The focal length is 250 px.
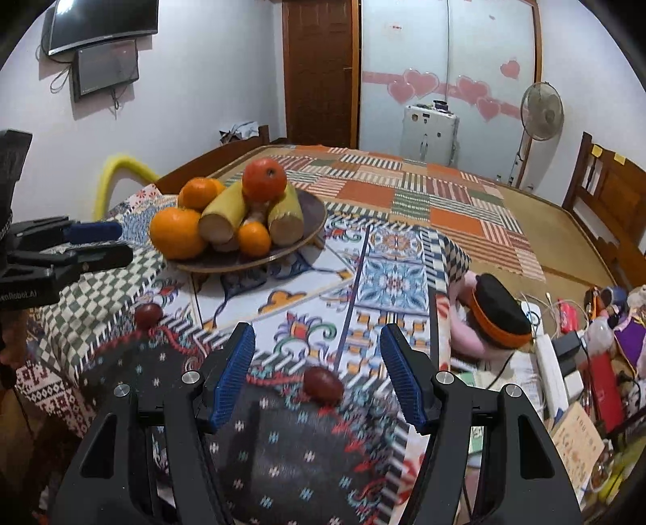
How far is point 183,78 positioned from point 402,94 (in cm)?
162.1

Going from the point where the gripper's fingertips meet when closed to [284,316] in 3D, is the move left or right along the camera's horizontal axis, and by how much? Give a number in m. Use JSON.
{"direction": "left", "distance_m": 0.026}

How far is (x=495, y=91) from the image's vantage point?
116.5 centimetres

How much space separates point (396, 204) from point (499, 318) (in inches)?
20.85

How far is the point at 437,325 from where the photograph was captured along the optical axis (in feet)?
0.595

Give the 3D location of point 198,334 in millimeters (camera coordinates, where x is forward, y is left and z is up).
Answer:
(178, 92, -52)

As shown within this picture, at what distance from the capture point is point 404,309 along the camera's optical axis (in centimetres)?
19.7

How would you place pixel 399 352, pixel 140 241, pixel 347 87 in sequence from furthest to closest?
pixel 347 87
pixel 140 241
pixel 399 352

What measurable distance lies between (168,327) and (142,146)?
1.493 m

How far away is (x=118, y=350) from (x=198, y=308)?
3.48 inches

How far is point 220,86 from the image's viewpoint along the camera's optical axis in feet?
4.953

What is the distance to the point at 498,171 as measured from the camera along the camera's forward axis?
1.547 m

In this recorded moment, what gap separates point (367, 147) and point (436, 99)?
0.748m

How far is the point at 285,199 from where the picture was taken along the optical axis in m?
0.250

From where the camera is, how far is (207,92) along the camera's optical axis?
1413mm

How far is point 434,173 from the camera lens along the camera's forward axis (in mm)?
995

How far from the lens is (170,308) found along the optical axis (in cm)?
19.8

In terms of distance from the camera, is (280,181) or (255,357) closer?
(255,357)

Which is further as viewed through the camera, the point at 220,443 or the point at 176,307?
the point at 176,307

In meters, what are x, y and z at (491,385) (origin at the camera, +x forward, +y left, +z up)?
(0.286, -0.275, -0.182)

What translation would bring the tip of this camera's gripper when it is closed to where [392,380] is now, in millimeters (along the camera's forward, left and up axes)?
(-34, -31, -11)

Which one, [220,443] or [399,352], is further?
[220,443]

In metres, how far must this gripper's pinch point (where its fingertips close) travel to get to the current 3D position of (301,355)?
0.048

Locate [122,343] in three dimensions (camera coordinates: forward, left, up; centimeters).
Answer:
(16.3, 16.8, -6.6)

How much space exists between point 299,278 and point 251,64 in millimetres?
2529

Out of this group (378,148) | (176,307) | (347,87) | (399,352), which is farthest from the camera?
(347,87)

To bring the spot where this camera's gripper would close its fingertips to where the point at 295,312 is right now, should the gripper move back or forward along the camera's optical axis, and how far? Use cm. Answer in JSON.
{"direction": "forward", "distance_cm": 7.1}
